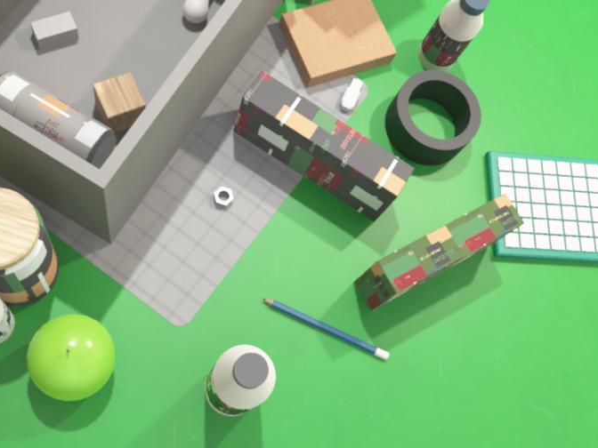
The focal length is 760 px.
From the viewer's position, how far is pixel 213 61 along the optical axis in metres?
0.766

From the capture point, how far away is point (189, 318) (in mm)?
797

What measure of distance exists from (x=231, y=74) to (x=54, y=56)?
0.665 ft

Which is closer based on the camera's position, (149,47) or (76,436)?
(76,436)

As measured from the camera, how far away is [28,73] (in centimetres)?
84.3

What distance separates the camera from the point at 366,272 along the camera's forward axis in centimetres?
80.0

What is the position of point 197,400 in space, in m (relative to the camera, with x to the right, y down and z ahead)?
(-0.104, 0.181, 0.774)

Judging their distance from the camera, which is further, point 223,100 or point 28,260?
point 223,100

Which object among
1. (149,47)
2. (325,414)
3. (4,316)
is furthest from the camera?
(149,47)

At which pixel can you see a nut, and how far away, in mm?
(225, 192), 843 mm

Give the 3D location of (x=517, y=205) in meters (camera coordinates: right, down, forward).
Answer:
(0.257, -0.021, 0.898)

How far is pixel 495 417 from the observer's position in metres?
0.830

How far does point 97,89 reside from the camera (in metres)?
0.808

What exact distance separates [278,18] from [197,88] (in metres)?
0.214

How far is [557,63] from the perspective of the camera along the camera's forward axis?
3.262 ft

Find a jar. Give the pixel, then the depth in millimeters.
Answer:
(5, 245), 632 millimeters

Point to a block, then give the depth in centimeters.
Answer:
(118, 101), 80.8 centimeters

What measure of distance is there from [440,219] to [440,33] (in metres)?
0.217

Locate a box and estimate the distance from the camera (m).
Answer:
(320, 147), 0.794 m

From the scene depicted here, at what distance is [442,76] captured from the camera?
2.940 ft

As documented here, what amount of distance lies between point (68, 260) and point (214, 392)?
0.221 meters
